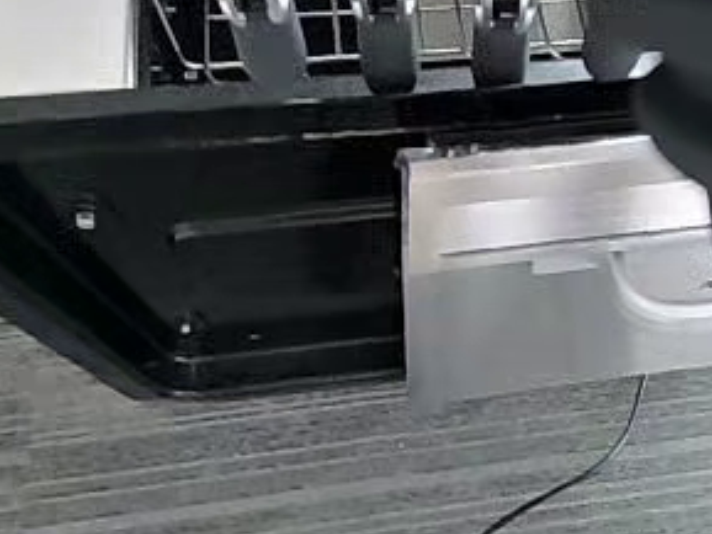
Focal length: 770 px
Question: Depth difference? the surface at (126,520) vs. the surface at (705,104). Tell me briefly.
Answer: Around 69.8 centimeters deeper.

Question: Depth difference? the surface at (479,414) vs. the surface at (496,185). Tell me briefly.
Answer: Around 55.2 centimeters deeper.

Question: Depth to the surface at (666,473), please. Tell me briefly.
Answer: It's 71.6 centimeters away.

Question: Give an estimate of the distance between the surface at (479,414) and the surface at (252,473). Tell me briefly.
Answer: Around 22.2 centimeters, point to point.

Question: How far into the scene is the surface at (392,439), counting from the camera? Tell me briefly.
Answer: About 75.7 centimeters.

